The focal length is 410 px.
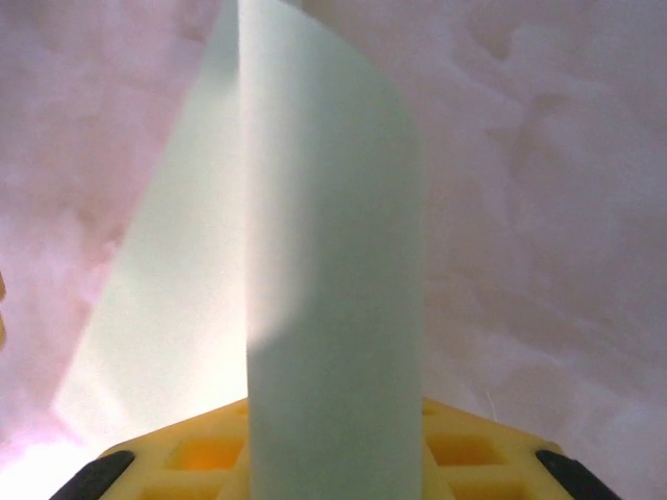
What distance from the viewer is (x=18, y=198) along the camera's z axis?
0.156 metres

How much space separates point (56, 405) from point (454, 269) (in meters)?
0.171

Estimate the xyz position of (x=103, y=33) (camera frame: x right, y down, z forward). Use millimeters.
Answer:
(-75, -72, 132)

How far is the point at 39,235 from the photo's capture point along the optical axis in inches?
6.15

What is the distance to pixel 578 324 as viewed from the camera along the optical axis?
4.18 inches

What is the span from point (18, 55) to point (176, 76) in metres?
0.066

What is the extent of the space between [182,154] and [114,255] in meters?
0.047

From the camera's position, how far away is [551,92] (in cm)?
9.8

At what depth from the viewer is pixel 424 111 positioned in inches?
4.25

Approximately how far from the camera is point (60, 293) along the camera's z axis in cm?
15.8

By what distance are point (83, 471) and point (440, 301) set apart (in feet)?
0.293

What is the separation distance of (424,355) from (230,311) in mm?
64

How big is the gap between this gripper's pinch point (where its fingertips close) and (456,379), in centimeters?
4.3

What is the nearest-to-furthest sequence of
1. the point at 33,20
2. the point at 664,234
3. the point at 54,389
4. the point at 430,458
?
the point at 430,458
the point at 664,234
the point at 33,20
the point at 54,389

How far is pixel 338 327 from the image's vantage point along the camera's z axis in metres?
0.057

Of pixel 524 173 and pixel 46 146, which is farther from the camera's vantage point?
pixel 46 146

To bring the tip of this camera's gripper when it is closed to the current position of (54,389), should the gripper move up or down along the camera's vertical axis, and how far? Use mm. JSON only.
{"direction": "down", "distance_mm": 21}

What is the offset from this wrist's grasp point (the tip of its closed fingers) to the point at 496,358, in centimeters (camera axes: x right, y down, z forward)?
(4.5, -0.6, 2.1)

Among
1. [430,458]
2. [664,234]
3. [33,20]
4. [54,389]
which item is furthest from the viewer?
[54,389]

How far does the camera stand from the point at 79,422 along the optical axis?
0.553ft

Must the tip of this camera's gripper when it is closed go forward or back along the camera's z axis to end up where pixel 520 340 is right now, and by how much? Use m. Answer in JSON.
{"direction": "forward", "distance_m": 0.018}

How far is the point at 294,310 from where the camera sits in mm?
58

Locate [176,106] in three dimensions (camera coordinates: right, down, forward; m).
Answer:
(-0.050, -0.047, 0.129)

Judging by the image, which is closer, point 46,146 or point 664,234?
point 664,234

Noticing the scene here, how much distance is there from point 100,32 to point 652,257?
17.3 centimetres

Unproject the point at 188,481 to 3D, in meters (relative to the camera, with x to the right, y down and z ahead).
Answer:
(-0.021, 0.033, 0.058)

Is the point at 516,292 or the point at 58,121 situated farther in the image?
the point at 58,121
